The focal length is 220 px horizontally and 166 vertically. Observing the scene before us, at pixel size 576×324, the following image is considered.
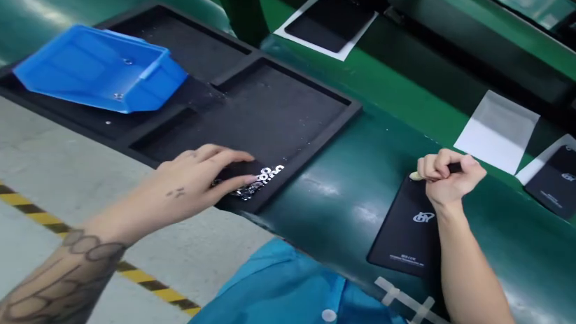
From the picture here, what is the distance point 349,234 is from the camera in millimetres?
349

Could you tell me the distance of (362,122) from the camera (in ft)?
1.286

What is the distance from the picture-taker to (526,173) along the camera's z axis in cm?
31.7

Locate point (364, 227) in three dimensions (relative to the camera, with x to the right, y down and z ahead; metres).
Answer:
(0.119, 0.145, 0.346)

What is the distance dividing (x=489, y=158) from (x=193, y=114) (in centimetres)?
54.8

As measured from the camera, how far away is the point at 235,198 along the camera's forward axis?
0.376m

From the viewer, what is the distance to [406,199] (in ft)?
1.114

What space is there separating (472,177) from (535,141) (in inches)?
14.55

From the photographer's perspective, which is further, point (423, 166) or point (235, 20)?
point (235, 20)

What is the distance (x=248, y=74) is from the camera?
0.449 m

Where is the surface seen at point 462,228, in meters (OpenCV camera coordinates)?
(0.230, 0.126, 0.241)

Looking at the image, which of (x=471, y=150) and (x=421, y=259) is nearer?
(x=421, y=259)

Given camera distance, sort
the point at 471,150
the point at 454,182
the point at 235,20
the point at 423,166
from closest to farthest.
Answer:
1. the point at 454,182
2. the point at 423,166
3. the point at 471,150
4. the point at 235,20

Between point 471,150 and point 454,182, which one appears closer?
point 454,182

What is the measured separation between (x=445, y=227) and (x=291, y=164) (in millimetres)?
263

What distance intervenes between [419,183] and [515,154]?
0.254 metres

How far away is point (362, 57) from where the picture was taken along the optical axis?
45.1 centimetres

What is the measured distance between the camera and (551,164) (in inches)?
12.18

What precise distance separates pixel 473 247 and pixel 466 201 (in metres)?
0.140

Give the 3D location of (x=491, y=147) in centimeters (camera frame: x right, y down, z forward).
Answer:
(41.2, -4.1, 34.4)

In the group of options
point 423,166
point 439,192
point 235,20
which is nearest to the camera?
point 439,192

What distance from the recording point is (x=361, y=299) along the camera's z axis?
1.109ft

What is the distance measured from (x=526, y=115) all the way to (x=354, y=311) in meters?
0.628
